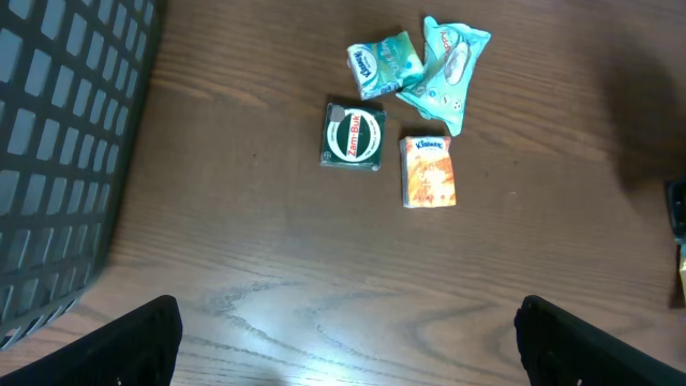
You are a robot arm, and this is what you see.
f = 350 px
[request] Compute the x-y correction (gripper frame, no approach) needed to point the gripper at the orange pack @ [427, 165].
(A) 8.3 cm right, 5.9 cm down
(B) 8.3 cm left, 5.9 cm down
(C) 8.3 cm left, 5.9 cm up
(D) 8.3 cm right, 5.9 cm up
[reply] A
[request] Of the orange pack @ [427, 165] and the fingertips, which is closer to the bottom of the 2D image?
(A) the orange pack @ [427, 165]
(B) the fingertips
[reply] B
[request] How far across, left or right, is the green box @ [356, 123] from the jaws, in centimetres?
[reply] 1.1 cm right
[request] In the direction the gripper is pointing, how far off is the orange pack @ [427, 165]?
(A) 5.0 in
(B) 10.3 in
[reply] B
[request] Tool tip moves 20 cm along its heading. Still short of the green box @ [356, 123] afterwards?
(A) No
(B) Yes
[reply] B
